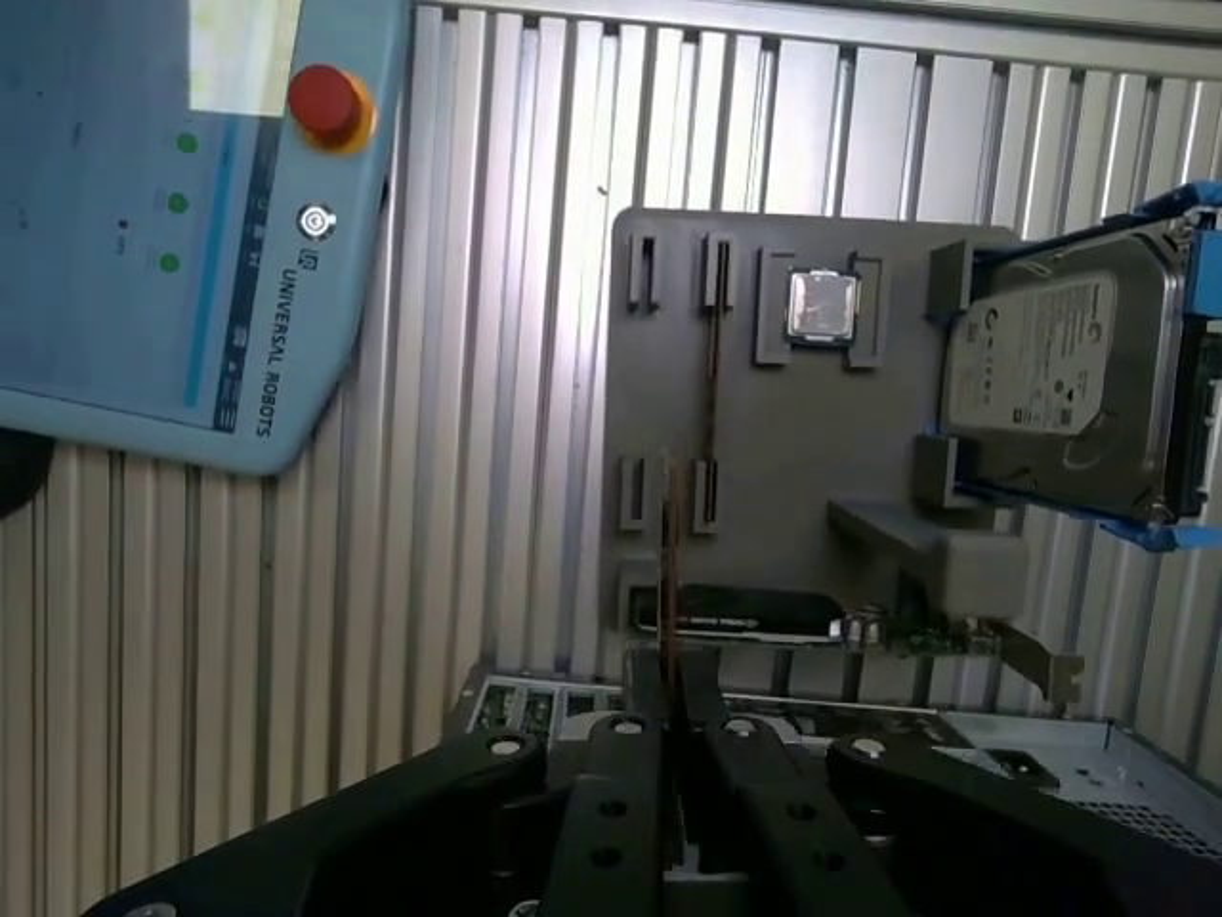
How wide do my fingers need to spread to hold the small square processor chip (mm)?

roughly 33 millimeters

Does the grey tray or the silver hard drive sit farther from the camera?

the grey tray

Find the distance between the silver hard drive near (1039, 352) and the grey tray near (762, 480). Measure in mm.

roughly 139 millimeters

